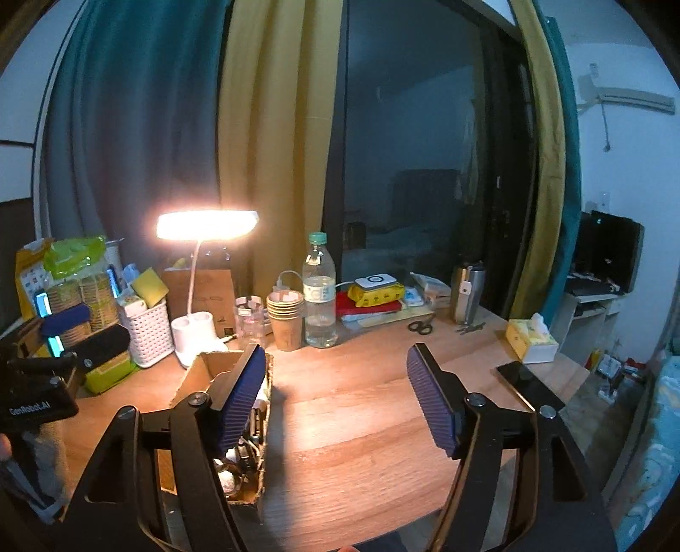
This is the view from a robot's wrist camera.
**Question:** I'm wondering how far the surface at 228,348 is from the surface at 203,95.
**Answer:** 542 mm

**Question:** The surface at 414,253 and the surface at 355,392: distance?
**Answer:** 694 mm

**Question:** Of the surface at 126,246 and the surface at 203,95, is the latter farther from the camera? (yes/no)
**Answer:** no

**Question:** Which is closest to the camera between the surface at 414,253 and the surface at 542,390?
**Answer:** the surface at 542,390

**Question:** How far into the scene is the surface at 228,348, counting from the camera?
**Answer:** 510 mm

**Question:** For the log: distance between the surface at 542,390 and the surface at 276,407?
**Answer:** 464 mm

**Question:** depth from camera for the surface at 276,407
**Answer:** 365 mm

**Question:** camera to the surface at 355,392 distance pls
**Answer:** 404 mm

